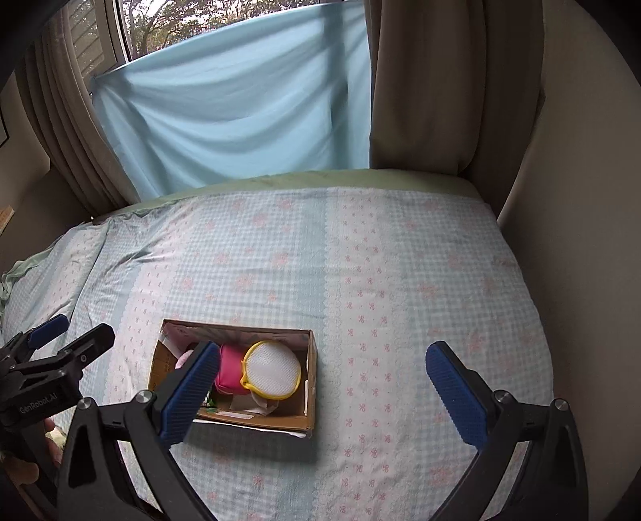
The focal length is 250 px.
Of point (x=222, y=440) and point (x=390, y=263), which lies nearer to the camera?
point (x=222, y=440)

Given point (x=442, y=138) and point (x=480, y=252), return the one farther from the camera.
point (x=442, y=138)

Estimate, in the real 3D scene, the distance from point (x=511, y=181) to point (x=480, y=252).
468 mm

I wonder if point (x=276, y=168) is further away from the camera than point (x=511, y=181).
yes

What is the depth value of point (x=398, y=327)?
481 mm

